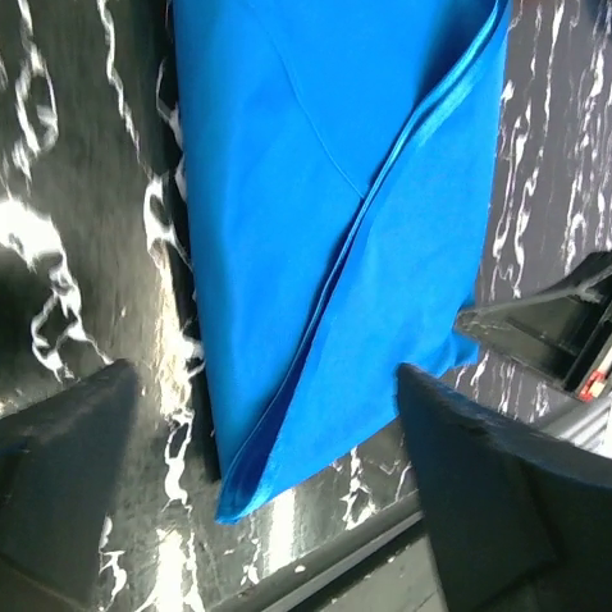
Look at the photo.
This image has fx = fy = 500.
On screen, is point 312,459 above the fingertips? no
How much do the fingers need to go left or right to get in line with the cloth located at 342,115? right by 32 mm
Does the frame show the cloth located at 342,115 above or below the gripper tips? above
